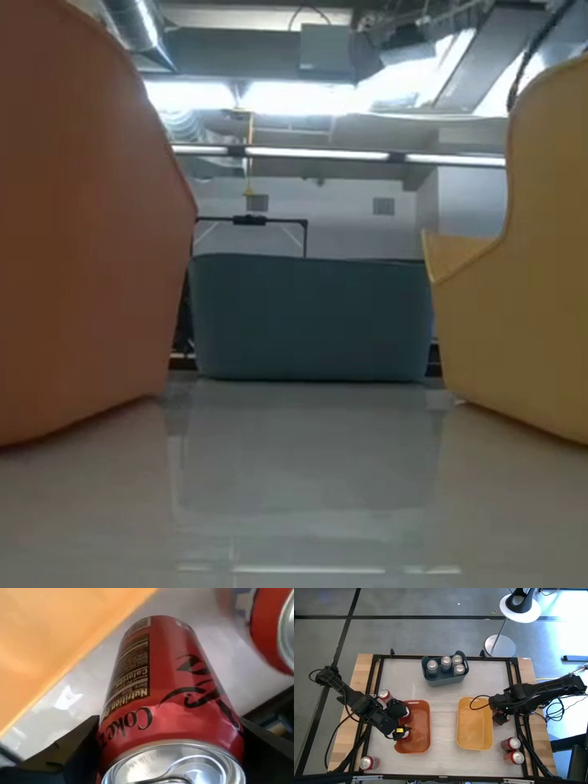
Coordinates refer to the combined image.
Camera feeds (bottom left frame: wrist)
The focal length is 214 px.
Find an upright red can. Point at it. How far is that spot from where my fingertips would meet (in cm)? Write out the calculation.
Where the fingertips would meet: pixel (175, 728), depth: about 10.9 cm
Upright red can: pixel (168, 744), depth: about 6.9 cm
Forward = object depth - fingertip depth = 6.9 - 10.9 = -4.0 cm
Right of the fingertips: about -0.6 cm
Down from the fingertips: about -0.2 cm
Straight-line distance = sqrt(forward^2 + right^2 + down^2) = sqrt((-4.0)^2 + (-0.6)^2 + (-0.2)^2) = 4.0 cm
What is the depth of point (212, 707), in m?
0.077
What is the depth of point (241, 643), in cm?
21.5
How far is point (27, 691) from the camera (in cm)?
21.4
